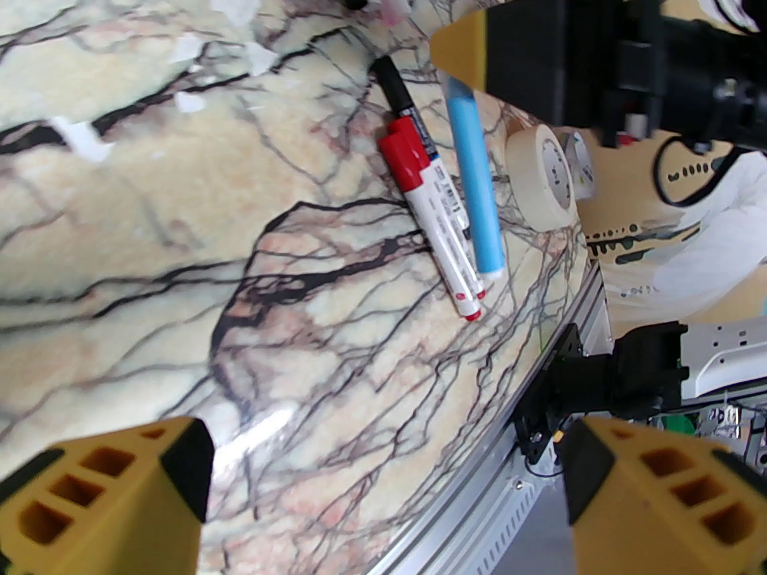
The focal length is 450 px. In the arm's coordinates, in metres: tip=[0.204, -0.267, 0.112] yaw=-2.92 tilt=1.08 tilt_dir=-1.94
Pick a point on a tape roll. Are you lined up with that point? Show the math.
Tape roll: at (541, 174)
Spot straight below the gripper: (180, 399)
Gap right in the image ≈ 0.314 m
Gap up in the image ≈ 0.204 m
Image right, in the arm's axes = (cos(yaw), sin(yaw)) = (cos(-2.92), sin(-2.92)) = (-0.976, -0.220)
Image up, in the arm's axes = (-sin(yaw), cos(yaw)) = (0.220, -0.976)
Move = gap right × image right + gap up × image up = 0.314 × (-0.976, -0.220) + 0.204 × (0.220, -0.976) = (-0.262, -0.268) m
New position = tip + move = (0.204, -0.267) + (-0.262, -0.268) = (-0.058, -0.535) m
Length of the move = √((-0.262)² + (-0.268)²) = 0.375 m
Lined up (within 0.02 m)? 0.375 ≥ 0.02, so no
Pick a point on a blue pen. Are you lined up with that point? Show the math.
Blue pen: at (476, 184)
Spot straight below the gripper: (180, 399)
Gap right in the image ≈ 0.105 m
Gap up in the image ≈ 0.105 m
Image right, in the arm's axes = (cos(yaw), sin(yaw)) = (cos(-2.92), sin(-2.92)) = (-0.976, -0.220)
Image up, in the arm's axes = (-sin(yaw), cos(yaw)) = (0.220, -0.976)
Move = gap right × image right + gap up × image up = 0.105 × (-0.976, -0.220) + 0.105 × (0.220, -0.976) = (-0.079, -0.126) m
New position = tip + move = (0.204, -0.267) + (-0.079, -0.126) = (0.125, -0.393) m
Length of the move = √((-0.079)² + (-0.126)²) = 0.149 m
Lined up (within 0.02 m)? 0.149 ≥ 0.02, so no
